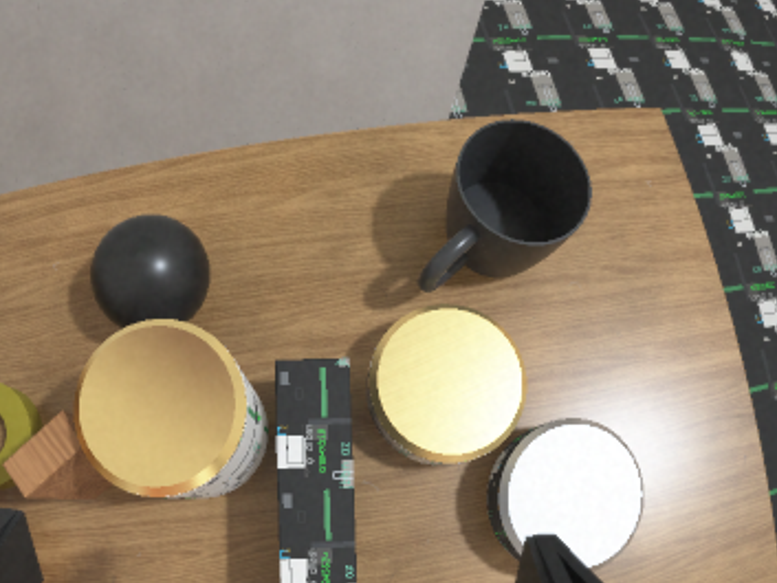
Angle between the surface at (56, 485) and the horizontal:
89 deg
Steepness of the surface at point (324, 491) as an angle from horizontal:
0 deg
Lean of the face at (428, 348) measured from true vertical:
90 deg
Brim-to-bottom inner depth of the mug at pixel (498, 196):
0.063 m
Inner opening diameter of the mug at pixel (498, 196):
0.071 m
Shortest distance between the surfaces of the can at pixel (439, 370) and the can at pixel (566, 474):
0.007 m
